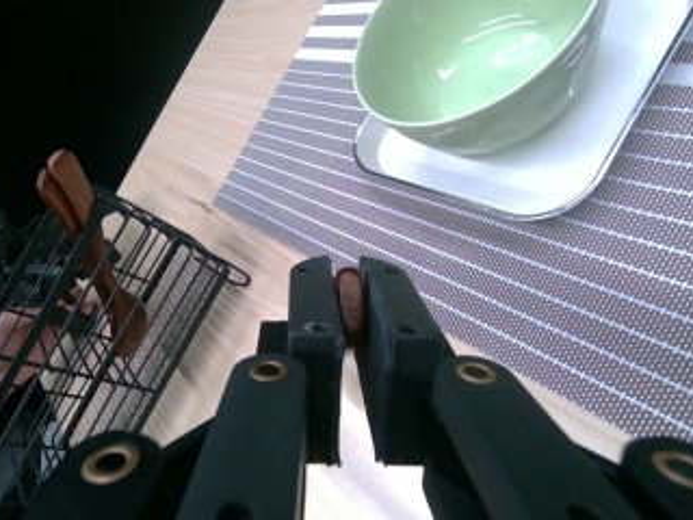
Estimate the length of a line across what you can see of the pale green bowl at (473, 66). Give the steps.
Physical span ≈ 11.0 cm
Edges: (354, 78), (583, 78)
Span in the image = 583 - 354 = 229 px
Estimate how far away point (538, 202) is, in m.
0.236
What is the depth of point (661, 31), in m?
0.226
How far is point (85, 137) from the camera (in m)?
0.838
